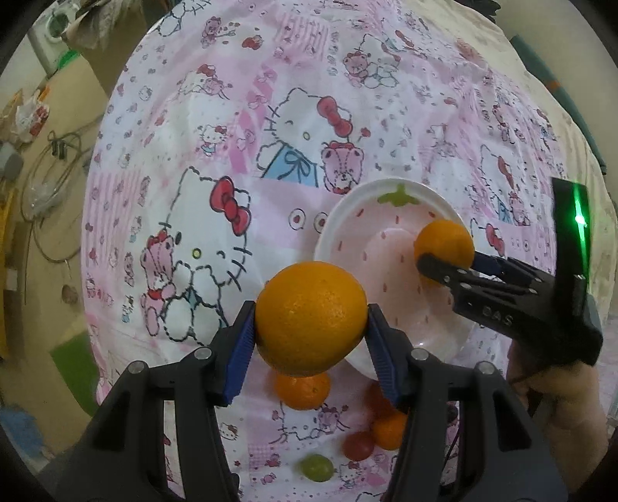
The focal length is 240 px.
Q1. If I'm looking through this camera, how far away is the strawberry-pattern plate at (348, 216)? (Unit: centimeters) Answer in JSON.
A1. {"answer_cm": 20.8}

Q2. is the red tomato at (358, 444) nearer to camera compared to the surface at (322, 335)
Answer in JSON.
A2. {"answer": false}

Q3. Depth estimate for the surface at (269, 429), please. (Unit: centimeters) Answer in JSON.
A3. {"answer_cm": 15.6}

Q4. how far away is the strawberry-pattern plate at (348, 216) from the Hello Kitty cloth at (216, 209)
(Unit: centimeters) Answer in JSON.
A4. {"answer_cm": 11.1}

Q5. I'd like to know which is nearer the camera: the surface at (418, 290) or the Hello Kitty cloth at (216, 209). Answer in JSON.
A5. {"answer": "Hello Kitty cloth at (216, 209)"}

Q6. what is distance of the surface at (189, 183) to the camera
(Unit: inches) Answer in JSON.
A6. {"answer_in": 6.6}

